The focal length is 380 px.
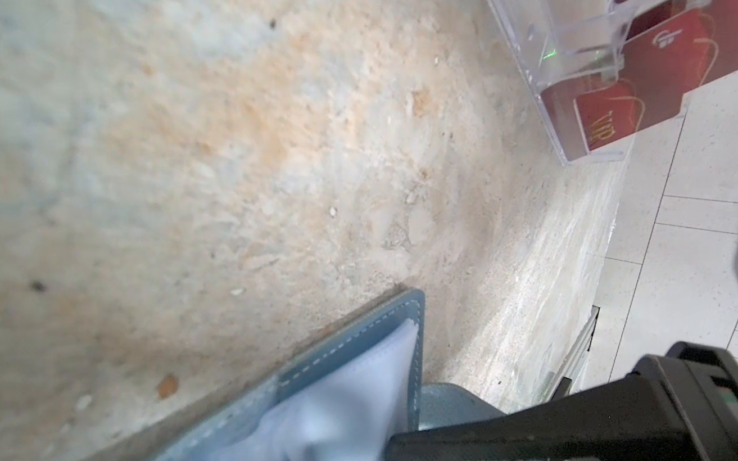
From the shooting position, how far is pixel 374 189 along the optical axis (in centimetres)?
9.8

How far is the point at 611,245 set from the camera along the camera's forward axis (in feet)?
1.993

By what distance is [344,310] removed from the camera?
0.316ft

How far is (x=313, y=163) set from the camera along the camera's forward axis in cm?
8.0

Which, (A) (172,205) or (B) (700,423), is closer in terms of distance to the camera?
(A) (172,205)

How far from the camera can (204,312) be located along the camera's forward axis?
0.213 ft

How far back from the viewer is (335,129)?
8.4 centimetres

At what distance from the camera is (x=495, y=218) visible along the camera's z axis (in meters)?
0.171

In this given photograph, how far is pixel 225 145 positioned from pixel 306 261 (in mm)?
29

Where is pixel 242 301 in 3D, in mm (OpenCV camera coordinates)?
(-24, 13, 71)

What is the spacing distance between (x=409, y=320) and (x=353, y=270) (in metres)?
0.031

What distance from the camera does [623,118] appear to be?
20.6 centimetres

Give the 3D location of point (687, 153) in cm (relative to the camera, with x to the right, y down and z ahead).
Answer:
(43.7, -9.5, 54.3)

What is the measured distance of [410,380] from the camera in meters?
0.121

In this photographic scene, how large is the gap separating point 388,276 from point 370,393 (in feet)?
0.104

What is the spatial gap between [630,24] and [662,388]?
12.8 centimetres

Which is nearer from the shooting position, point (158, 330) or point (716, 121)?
point (158, 330)

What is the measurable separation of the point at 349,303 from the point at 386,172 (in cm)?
3.3

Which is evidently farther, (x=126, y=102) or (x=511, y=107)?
(x=511, y=107)

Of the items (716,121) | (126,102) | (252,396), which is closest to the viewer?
(126,102)

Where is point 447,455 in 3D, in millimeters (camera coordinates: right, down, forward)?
(24, 63, 106)

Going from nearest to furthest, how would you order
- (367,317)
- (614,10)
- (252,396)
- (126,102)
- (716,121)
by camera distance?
1. (126,102)
2. (252,396)
3. (367,317)
4. (614,10)
5. (716,121)

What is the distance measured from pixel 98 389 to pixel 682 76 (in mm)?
246
